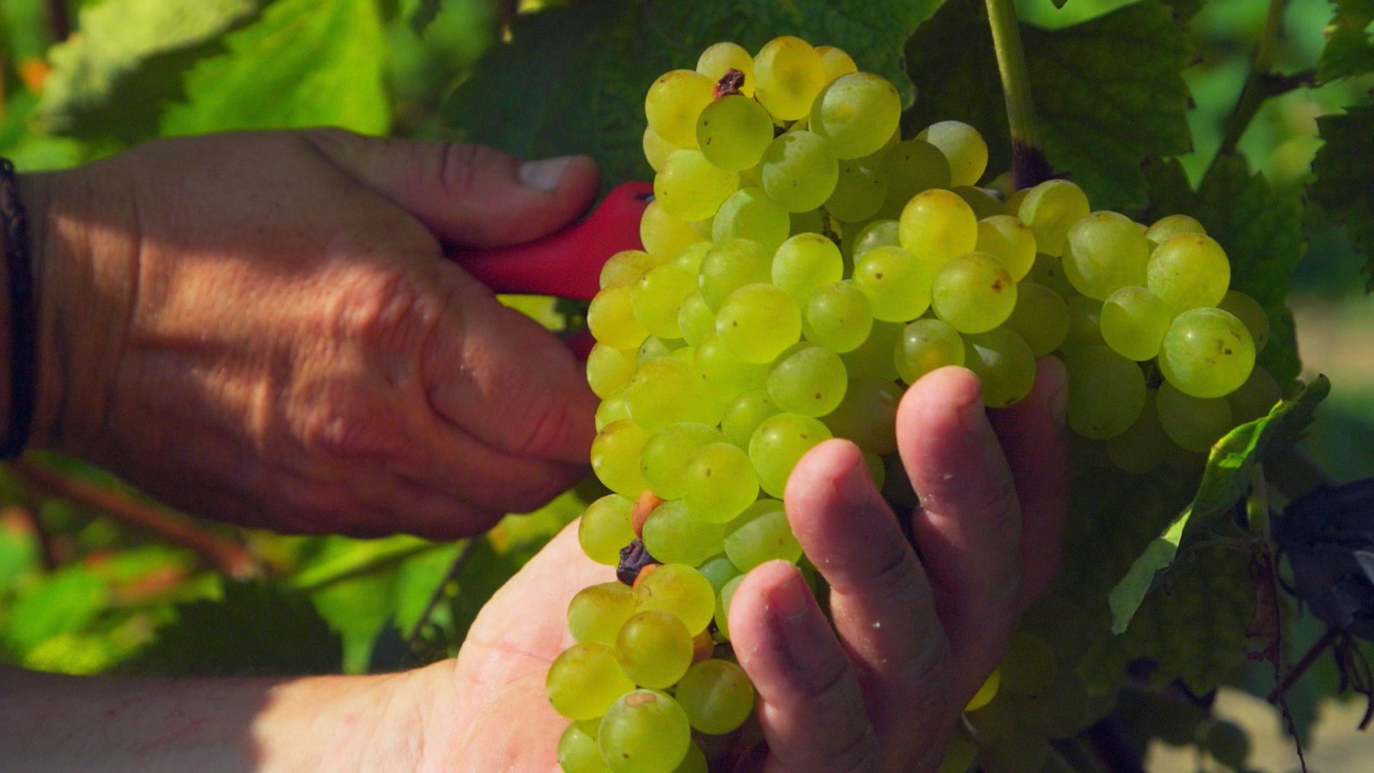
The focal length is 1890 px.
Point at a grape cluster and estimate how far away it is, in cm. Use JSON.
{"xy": [833, 351], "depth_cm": 31.6}
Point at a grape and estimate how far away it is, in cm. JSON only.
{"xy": [856, 114], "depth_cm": 32.2}
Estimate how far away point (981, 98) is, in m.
0.41
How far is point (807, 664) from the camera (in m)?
0.31
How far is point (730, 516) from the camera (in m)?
0.32
